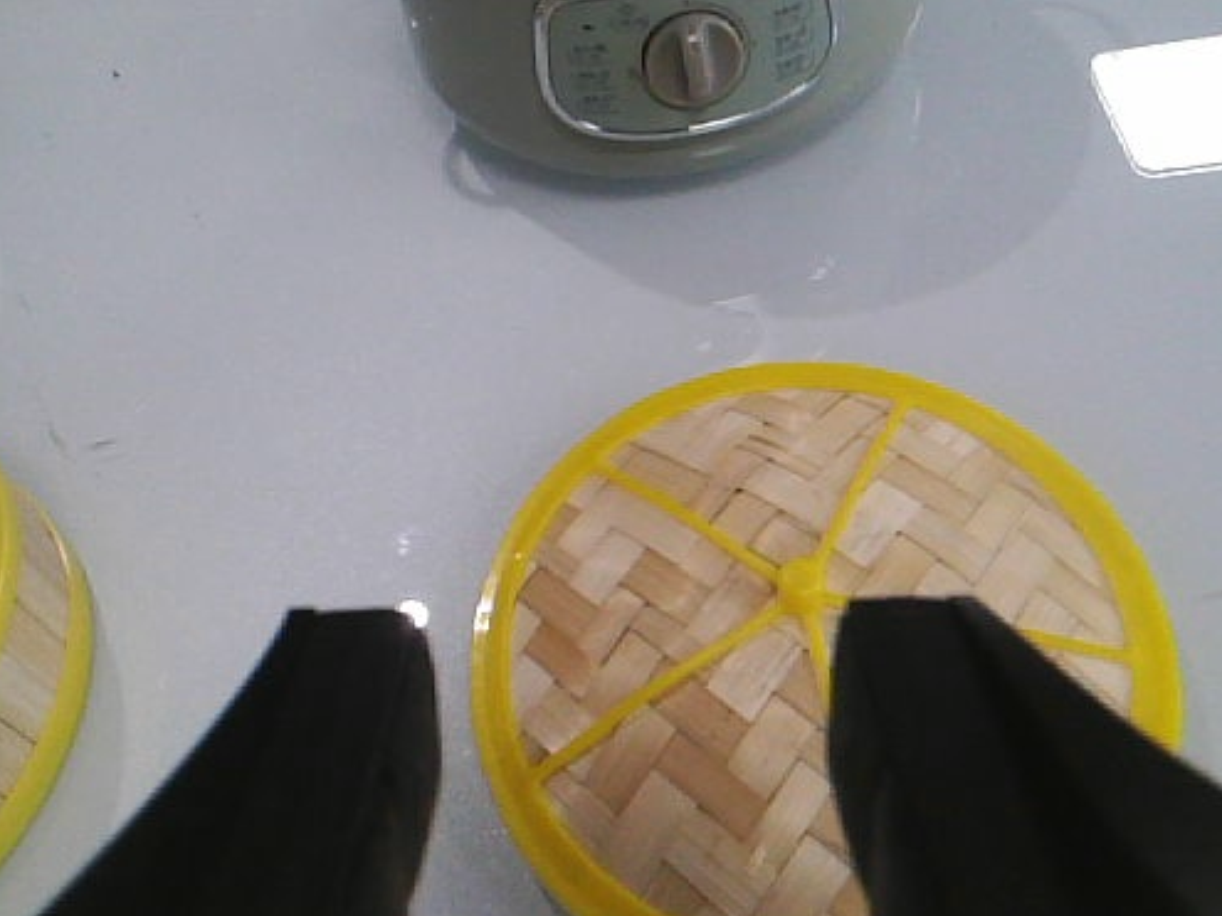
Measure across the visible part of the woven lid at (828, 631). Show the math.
Real size ≈ 22.0 cm
Endpoints: (534, 864), (1051, 455)
Size in the image = √((1051 − 534)² + (864 − 455)²) = 659 px
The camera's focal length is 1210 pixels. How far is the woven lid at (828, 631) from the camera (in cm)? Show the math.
Distance from the camera = focal length × real size / size in the image = 1210 × 22.0 / 659 = 40.4 cm
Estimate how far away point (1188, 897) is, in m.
0.07
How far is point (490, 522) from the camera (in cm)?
46.5
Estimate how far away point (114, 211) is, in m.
0.61
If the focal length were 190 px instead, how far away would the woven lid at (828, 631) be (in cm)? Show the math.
Distance from the camera = focal length × real size / size in the image = 190 × 22.0 / 659 = 6.3 cm
